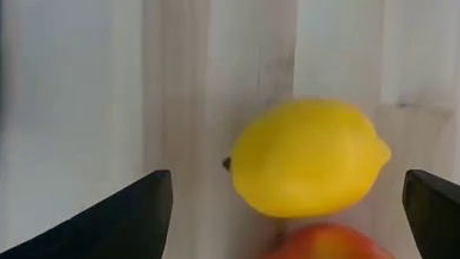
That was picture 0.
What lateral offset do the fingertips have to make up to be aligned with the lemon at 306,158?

7 mm right

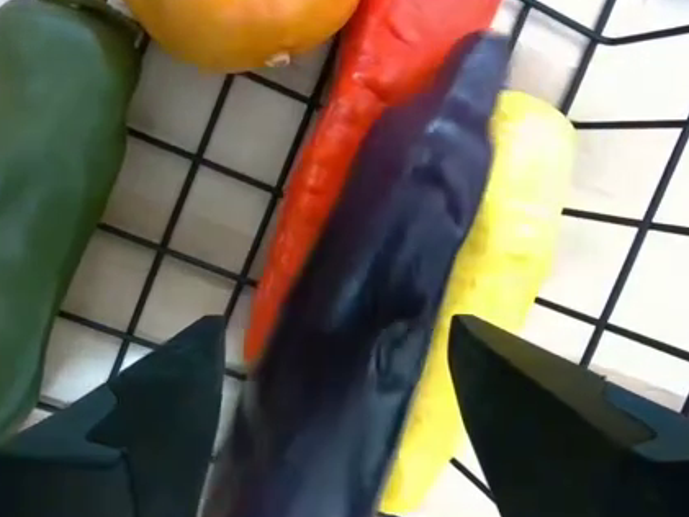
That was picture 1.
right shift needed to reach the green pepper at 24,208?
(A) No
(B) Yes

A

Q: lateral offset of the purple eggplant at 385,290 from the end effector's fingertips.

8 mm right

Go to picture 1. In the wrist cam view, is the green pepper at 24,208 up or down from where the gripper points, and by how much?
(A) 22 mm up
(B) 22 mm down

A

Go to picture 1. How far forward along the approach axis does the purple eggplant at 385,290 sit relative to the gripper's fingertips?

8 mm

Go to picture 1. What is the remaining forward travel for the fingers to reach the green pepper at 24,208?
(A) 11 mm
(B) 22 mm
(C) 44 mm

B

